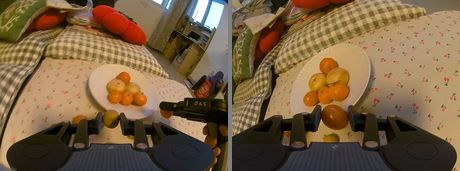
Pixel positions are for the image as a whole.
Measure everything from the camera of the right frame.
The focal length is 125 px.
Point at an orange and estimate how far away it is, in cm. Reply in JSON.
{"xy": [335, 117], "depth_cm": 12.8}
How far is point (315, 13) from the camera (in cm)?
53.3
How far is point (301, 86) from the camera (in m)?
0.325
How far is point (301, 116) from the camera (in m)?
0.092
